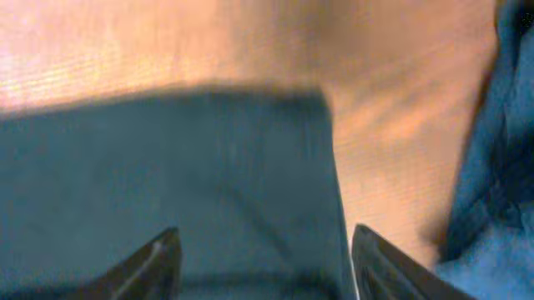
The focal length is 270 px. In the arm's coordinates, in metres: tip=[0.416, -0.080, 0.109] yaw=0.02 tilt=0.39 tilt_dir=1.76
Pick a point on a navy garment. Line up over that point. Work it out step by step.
Navy garment: pixel (206, 162)
Going straight down, the gripper lands at: (276, 185)
Offset right in the picture: about -0.057 m
Offset up in the picture: about 0.018 m
Picture right, in the arm's axes = (cos(yaw), sin(yaw)) = (cos(0.02), sin(0.02)) = (1.000, 0.020)
Picture up, in the arm's axes = (-sin(yaw), cos(yaw)) = (-0.020, 1.000)
Move = offset right * picture right + offset up * picture up = -0.057 * (1.000, 0.020) + 0.018 * (-0.020, 1.000) = (-0.057, 0.017) m
New position = tip + move = (0.416, -0.080) + (-0.057, 0.017) = (0.359, -0.063) m
Distance to move = sqrt((-0.057)^2 + 0.017^2) = 0.059 m
Lined up before moving (within 0.02 m)? 0.059 >= 0.02, so no
